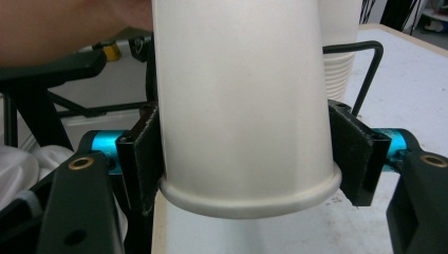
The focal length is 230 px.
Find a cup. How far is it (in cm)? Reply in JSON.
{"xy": [240, 101], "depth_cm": 7.3}
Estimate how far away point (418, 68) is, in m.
0.397
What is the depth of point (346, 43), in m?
0.181
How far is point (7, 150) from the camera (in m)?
0.281
